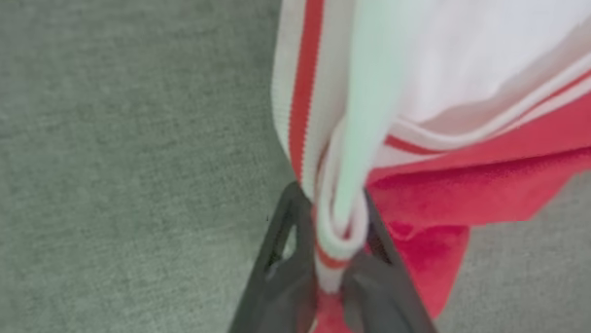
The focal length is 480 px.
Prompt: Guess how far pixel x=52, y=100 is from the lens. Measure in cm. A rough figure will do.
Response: 11 cm

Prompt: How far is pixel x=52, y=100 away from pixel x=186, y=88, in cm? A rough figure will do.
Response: 3 cm

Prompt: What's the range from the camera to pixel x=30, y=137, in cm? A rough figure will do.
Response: 11 cm

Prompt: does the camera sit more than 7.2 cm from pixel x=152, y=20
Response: yep

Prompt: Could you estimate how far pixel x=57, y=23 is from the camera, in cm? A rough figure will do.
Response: 10 cm

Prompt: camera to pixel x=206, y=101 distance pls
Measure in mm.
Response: 109 mm

